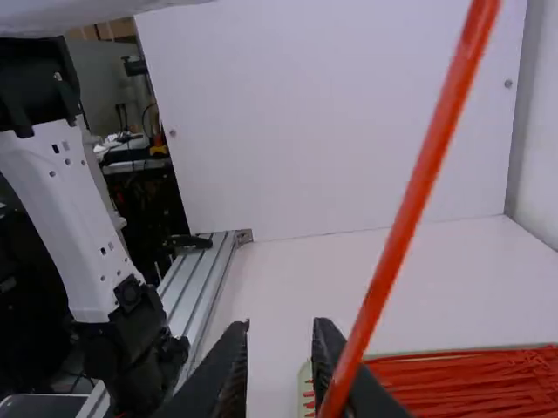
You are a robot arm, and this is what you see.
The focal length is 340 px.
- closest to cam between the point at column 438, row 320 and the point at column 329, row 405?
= point at column 329, row 405
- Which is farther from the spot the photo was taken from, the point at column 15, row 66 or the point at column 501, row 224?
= point at column 501, row 224
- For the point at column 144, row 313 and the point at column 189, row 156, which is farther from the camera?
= point at column 189, row 156
